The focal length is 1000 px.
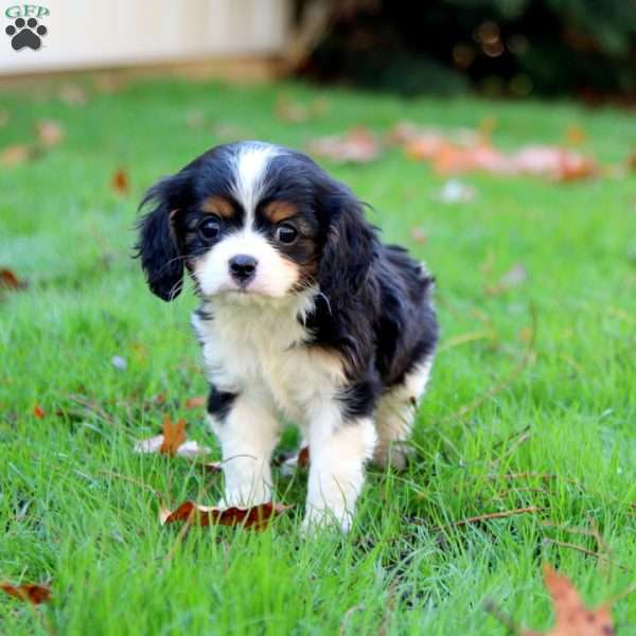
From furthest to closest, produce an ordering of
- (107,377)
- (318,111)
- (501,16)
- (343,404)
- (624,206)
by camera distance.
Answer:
(501,16)
(318,111)
(624,206)
(107,377)
(343,404)

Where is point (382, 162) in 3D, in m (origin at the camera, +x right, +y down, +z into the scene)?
(0.51, -1.24, 8.02)

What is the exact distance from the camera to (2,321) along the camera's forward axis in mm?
3883

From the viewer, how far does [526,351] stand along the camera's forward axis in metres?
3.94

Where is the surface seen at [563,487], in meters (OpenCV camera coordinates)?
(0.66, 0.45, 2.69)

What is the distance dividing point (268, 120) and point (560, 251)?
479cm

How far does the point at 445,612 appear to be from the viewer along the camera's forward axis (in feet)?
6.98

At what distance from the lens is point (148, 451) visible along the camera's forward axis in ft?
9.61

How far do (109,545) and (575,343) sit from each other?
89.3 inches

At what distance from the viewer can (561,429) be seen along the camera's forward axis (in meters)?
3.03

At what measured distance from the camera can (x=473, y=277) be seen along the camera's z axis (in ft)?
16.4

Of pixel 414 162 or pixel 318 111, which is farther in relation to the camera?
pixel 318 111

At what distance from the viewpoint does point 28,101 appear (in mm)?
9289

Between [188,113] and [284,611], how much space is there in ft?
26.3

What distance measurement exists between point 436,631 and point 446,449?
1035mm

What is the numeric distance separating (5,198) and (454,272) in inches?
107

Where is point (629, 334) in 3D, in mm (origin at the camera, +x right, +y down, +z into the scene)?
(1257, 66, 4055)

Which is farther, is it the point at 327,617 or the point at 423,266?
the point at 423,266

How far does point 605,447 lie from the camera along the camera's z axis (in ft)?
9.88

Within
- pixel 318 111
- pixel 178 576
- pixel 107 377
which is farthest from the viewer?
pixel 318 111

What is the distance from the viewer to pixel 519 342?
409cm

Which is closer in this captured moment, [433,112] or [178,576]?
[178,576]

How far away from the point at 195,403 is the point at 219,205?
1.00m
